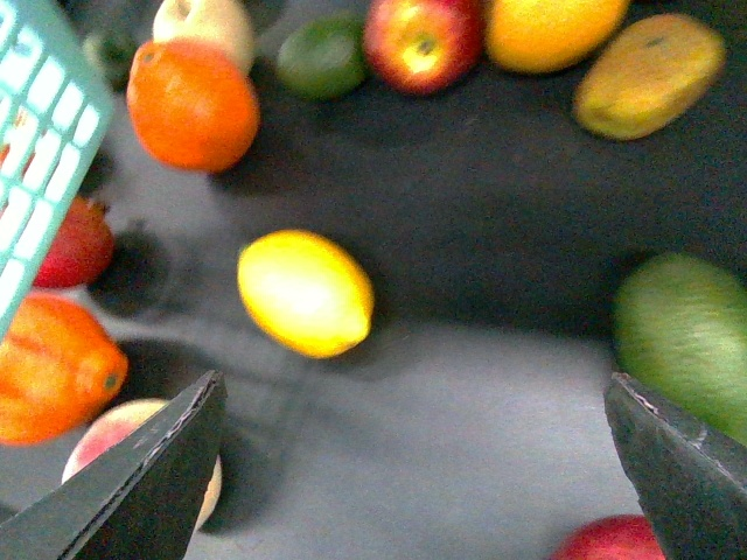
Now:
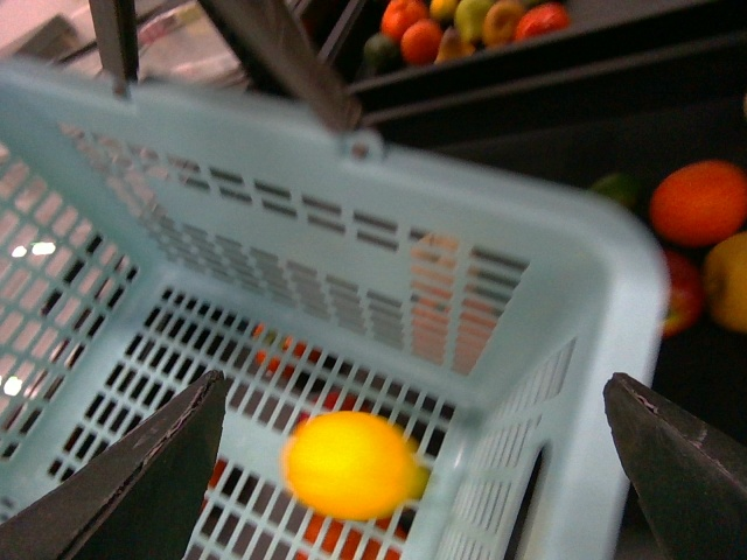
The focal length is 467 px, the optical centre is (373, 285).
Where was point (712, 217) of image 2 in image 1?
out of view
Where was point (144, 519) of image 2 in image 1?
on the gripper
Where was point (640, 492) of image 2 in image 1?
on the gripper
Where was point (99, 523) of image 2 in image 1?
on the gripper
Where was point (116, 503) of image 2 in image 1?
on the gripper
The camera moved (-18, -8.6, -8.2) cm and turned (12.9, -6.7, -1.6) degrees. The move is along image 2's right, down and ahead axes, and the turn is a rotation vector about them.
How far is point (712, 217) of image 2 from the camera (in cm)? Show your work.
In image 1: out of view, so can't triangulate
Depth ~ 47.8 cm
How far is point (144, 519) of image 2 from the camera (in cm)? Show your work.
In image 1: it moves with the camera, so can't triangulate
Depth ~ 7.2 cm
